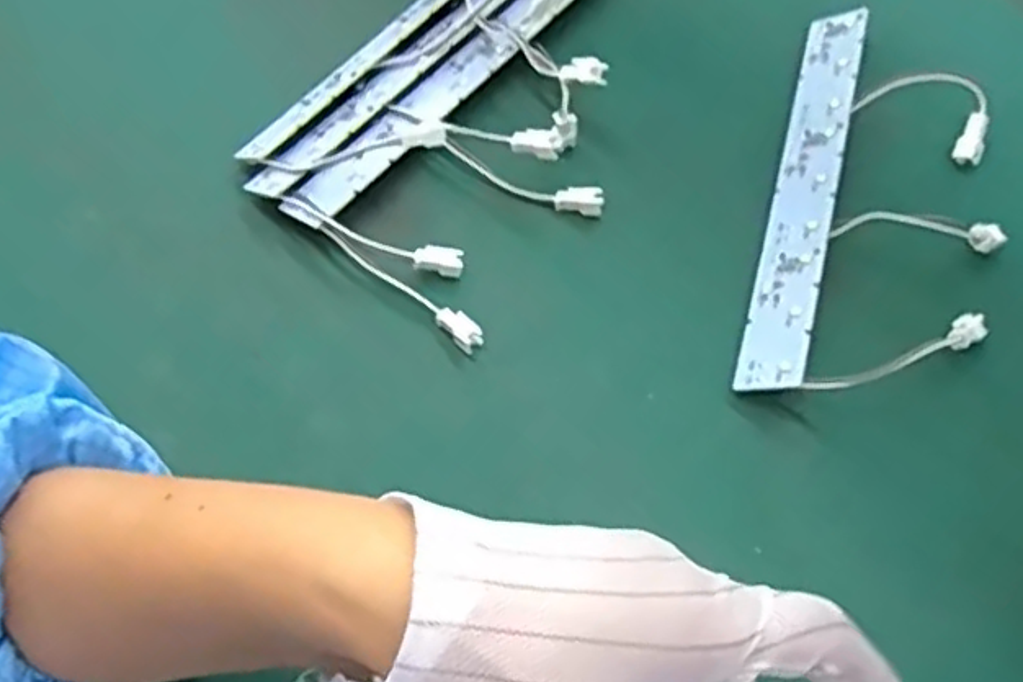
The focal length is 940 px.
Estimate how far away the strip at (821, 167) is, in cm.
37.1
